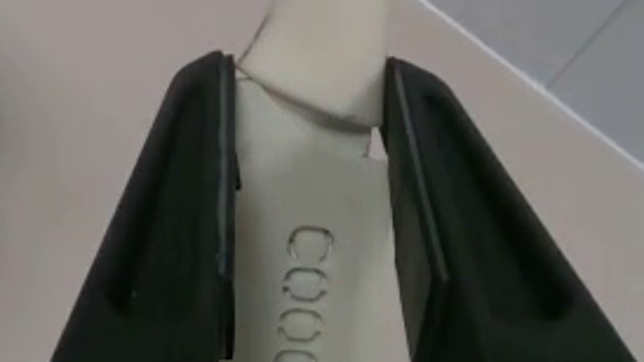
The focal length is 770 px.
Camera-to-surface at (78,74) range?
Roughly 0.441m
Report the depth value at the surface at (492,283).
Roughly 0.082m
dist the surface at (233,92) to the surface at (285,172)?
Roughly 0.013m
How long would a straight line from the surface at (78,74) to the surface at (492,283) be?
Roughly 0.401m
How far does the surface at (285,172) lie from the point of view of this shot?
Roughly 0.105m
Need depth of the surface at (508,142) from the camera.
Roughly 0.535m
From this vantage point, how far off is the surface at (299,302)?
Roughly 0.112m
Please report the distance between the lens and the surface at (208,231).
Roughly 0.083m
